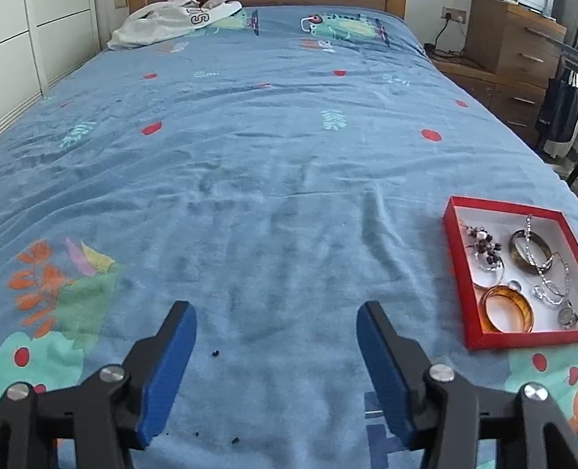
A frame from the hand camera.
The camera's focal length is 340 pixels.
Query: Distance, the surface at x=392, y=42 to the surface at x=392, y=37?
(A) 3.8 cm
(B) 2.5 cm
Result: (A) 3.8 cm
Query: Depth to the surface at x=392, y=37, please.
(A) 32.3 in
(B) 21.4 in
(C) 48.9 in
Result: (C) 48.9 in
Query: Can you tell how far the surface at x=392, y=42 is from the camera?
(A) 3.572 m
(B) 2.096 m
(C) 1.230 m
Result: (C) 1.230 m
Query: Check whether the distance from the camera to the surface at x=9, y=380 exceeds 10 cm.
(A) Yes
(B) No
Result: (A) Yes
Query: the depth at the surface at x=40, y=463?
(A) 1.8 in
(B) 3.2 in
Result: (A) 1.8 in
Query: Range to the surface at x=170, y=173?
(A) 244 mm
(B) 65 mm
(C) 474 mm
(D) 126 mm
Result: (C) 474 mm
